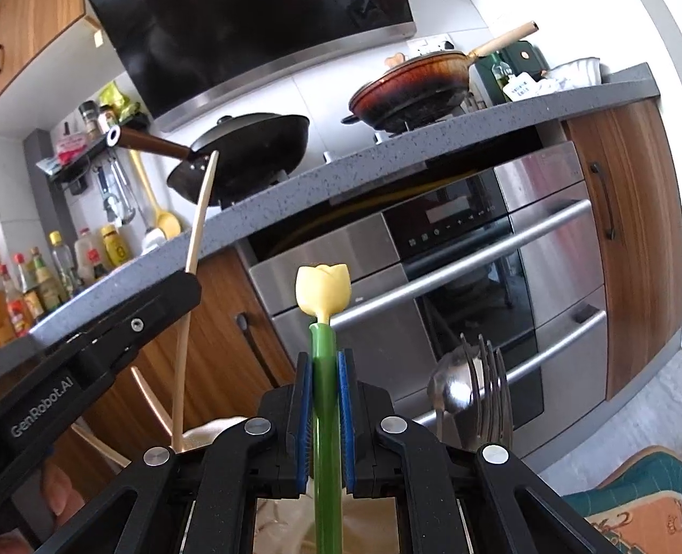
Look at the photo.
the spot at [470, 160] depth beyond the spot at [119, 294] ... 2.8 inches
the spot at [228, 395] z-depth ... 18.3 inches
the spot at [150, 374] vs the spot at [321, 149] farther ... The spot at [321, 149]
